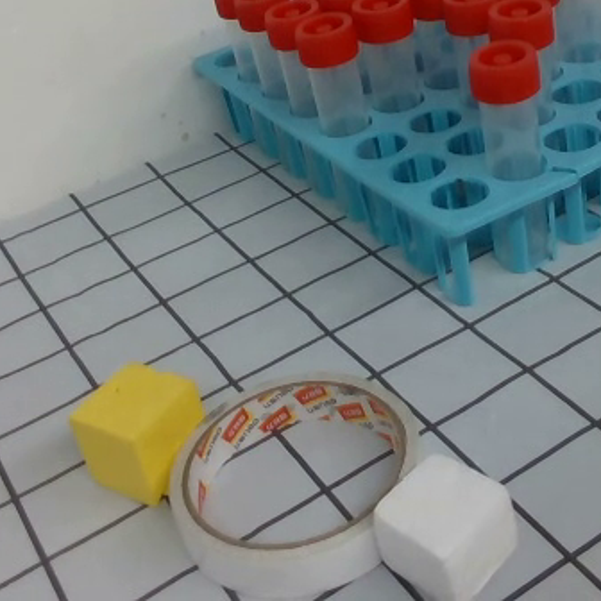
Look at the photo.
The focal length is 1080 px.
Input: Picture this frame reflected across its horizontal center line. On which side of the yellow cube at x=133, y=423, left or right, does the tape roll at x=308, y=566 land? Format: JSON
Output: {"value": "right"}
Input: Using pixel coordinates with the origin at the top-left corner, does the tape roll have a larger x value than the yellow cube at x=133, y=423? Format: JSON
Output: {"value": "yes"}
